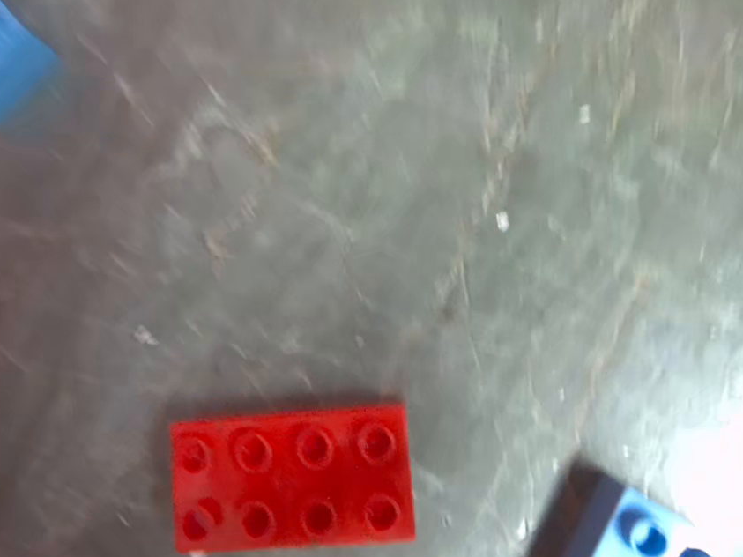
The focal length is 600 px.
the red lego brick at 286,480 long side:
6.3 centimetres
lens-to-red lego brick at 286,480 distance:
15.5 centimetres
